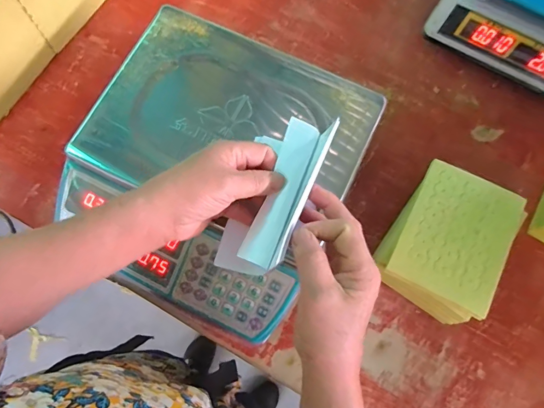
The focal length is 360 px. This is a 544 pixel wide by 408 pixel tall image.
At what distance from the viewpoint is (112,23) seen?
1.893 ft

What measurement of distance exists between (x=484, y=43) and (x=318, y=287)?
48.5cm

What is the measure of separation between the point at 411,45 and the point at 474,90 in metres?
0.115

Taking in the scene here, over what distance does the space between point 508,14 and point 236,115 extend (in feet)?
1.323

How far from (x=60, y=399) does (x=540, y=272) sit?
0.558 m

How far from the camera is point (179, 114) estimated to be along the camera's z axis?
0.414m

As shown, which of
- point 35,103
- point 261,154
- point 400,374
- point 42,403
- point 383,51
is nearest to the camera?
point 42,403

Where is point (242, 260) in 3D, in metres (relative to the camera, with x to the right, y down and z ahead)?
(-0.031, 0.057, 0.350)

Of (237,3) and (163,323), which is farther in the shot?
(163,323)

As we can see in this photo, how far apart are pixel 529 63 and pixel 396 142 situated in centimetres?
21.1

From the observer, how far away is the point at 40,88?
52.0 centimetres

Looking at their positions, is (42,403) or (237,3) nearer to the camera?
(42,403)

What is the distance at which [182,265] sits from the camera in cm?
40.2

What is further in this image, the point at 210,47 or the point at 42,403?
the point at 210,47

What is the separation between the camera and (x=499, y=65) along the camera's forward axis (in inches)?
22.75

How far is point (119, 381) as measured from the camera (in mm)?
248

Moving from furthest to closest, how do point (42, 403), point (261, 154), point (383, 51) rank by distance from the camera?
point (383, 51)
point (261, 154)
point (42, 403)

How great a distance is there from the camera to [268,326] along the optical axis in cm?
39.7

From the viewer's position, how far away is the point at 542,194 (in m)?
0.540

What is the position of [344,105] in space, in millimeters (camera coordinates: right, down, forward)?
(80, -109, 436)

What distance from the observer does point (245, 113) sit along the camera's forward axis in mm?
426

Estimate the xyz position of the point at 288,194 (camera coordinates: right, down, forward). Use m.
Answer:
(0.013, -0.007, 0.335)

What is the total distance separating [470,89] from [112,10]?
1.844ft
